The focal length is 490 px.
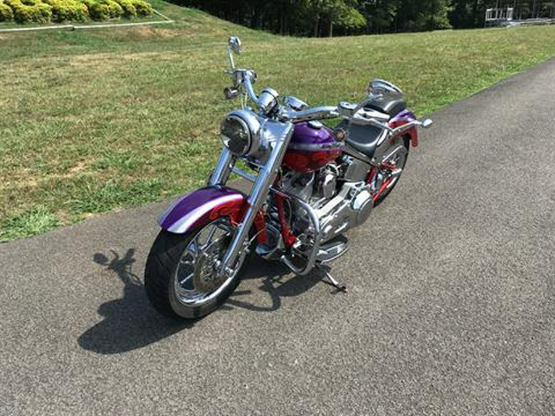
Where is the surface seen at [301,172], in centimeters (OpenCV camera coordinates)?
(16, -25, 343)

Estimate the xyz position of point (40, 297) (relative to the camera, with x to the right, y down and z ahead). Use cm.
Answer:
(-166, 63, 347)

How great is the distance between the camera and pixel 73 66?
12.8m

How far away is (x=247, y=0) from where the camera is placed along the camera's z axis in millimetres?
40344

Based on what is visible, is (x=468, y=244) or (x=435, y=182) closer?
(x=468, y=244)

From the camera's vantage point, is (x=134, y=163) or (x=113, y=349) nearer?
(x=113, y=349)

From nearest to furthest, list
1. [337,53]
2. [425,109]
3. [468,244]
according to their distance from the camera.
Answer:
[468,244], [425,109], [337,53]

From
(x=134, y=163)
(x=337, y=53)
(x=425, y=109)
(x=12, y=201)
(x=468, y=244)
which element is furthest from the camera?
(x=337, y=53)

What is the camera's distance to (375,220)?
181 inches

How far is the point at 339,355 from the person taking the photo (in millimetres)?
2947

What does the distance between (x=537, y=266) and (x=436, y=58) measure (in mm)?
11536

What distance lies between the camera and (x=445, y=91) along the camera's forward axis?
990cm

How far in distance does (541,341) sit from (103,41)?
1772 centimetres

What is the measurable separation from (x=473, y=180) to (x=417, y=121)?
117 cm

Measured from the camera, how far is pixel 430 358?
2908 mm

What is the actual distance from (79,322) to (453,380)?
2.32 meters

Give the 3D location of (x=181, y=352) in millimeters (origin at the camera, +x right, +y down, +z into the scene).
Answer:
(-575, 865, 2965)

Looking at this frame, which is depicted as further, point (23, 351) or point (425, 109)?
point (425, 109)

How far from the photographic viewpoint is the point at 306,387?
271cm

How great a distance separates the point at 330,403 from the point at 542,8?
64.9 m

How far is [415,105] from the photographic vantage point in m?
8.88

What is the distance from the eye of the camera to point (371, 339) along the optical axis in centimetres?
307

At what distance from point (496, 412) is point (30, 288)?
3.12m
